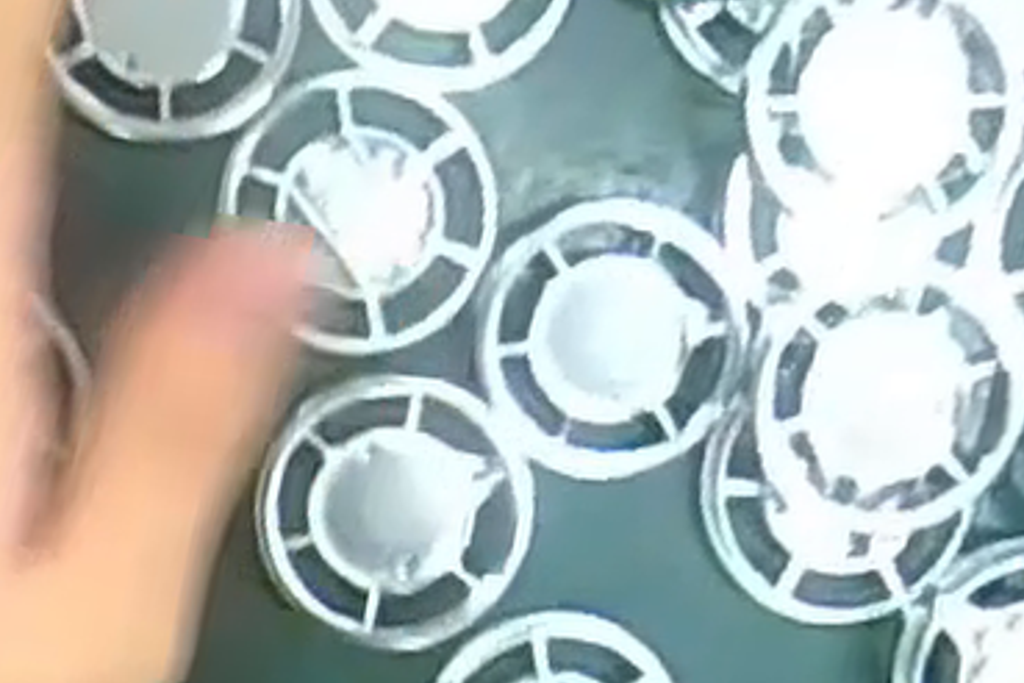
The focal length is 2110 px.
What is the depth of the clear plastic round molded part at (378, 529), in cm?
30.1
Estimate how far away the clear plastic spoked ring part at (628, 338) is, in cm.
30.3
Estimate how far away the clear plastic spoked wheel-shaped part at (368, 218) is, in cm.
30.0
